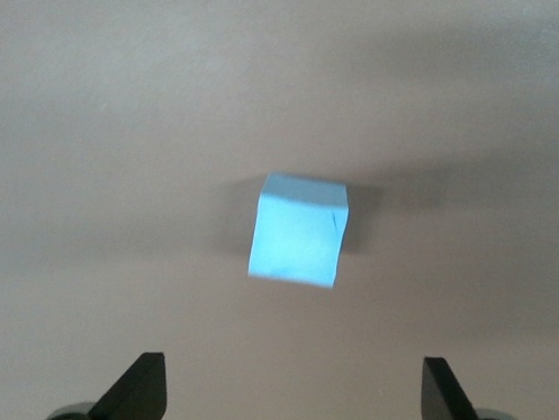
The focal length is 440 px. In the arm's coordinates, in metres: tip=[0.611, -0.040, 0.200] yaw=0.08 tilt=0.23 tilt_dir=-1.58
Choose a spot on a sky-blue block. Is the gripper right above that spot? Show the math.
Sky-blue block: at (301, 217)
Spot straight below the gripper: (310, 241)
Error right in the picture: about -0.006 m
Error up in the picture: about 0.018 m
Picture right, in the arm's axes = (cos(yaw), sin(yaw)) = (cos(0.08), sin(0.08)) = (0.997, 0.080)
Picture up, in the arm's axes = (-sin(yaw), cos(yaw)) = (-0.080, 0.997)
Move = error right * picture right + error up * picture up = -0.006 * (0.997, 0.080) + 0.018 * (-0.080, 0.997) = (-0.007, 0.017) m
Goal = tip + move = (0.611, -0.040) + (-0.007, 0.017) = (0.604, -0.023) m
Distance to move = sqrt((-0.007)^2 + 0.017^2) = 0.018 m
Lined up (within 0.02 m)? 0.018 < 0.02, so yes
